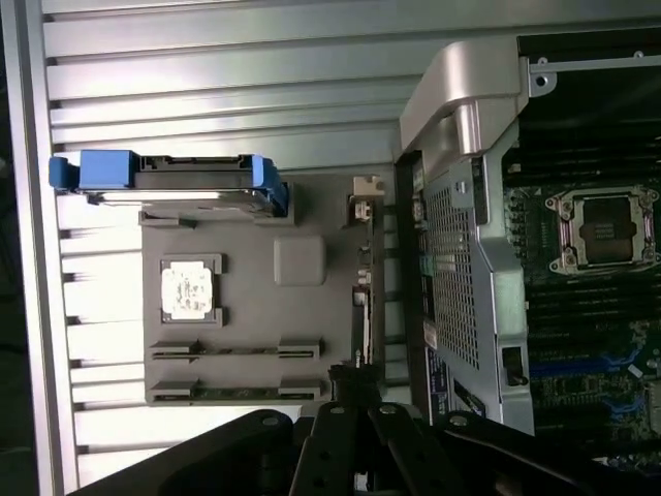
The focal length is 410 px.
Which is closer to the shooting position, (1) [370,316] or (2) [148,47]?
(1) [370,316]

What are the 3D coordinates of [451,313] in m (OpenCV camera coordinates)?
(0.084, 0.042, 0.279)

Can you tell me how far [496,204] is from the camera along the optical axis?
22.2 centimetres

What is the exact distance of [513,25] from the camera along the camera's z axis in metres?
0.374

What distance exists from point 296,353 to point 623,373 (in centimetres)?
29.1

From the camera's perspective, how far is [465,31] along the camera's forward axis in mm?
375

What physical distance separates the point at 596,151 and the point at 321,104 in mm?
248

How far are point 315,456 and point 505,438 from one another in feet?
0.147

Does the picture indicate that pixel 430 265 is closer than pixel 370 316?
No

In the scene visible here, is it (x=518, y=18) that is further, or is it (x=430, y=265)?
(x=518, y=18)

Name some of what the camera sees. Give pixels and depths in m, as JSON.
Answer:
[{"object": "desk", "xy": [207, 93], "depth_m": 0.374}, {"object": "processor socket", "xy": [604, 234], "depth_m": 0.355}, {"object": "computer case", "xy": [464, 228], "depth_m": 0.243}, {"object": "expansion card", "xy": [362, 278], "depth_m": 0.305}, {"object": "hard drive", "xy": [165, 177], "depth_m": 0.219}, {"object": "gray holder", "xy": [258, 310], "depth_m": 0.365}]

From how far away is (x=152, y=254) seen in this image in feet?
1.197

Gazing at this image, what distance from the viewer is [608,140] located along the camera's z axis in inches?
14.01

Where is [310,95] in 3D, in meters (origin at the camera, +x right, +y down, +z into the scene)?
(-0.018, -0.146, 0.376)

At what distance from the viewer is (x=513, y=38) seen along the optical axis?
205 mm

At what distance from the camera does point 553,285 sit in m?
0.357

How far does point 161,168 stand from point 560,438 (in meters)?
0.389

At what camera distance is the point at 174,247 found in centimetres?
36.4
